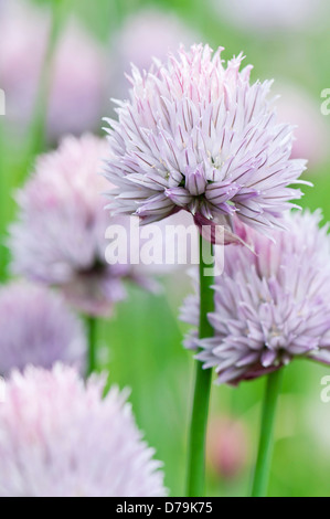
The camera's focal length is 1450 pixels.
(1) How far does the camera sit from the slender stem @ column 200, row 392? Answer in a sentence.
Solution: The z-distance from the camera to the slender stem @ column 200, row 392 is 21.7 cm.
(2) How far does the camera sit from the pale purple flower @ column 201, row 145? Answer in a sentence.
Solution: The z-distance from the camera to the pale purple flower @ column 201, row 145 is 21.0 cm.
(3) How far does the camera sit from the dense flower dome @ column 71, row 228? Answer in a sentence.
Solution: The z-distance from the camera to the dense flower dome @ column 71, row 228 is 30.0 cm.
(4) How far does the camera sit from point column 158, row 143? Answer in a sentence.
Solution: The z-distance from the camera to point column 158, row 143 is 21.0 cm.
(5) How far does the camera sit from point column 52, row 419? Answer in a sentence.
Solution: The z-distance from the camera to point column 52, row 419 is 22.6 cm.
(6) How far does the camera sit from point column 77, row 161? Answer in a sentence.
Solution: The z-distance from the camera to point column 77, row 161 is 30.8 cm.
